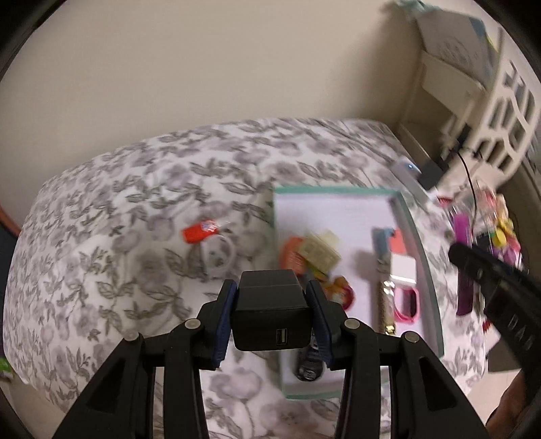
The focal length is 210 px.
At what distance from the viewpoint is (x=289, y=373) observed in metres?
0.206

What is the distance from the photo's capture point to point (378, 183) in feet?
1.195

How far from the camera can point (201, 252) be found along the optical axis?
292mm

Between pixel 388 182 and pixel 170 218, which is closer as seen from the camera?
pixel 170 218

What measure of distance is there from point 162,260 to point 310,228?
0.761 ft

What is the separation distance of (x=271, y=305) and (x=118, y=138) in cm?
63.9

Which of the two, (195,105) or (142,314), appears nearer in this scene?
(142,314)

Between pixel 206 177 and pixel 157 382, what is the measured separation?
351 millimetres

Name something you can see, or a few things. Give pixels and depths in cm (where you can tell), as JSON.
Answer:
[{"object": "pink ring", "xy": [407, 304]}, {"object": "floral cloth", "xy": [118, 209], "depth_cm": 33.7}, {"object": "black USB charger block", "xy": [271, 311], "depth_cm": 9.3}]

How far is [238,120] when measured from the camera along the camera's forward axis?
1.558 ft

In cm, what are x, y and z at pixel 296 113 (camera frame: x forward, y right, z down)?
(48.1, 7.1, -31.2)

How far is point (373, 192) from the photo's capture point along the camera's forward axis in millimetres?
323

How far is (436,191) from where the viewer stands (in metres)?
0.324

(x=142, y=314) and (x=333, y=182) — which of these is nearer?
(x=142, y=314)

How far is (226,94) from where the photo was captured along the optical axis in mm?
419

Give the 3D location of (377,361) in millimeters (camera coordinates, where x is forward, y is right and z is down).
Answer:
(52, 36, 43)

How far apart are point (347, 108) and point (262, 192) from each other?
0.384 metres

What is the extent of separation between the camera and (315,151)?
406mm
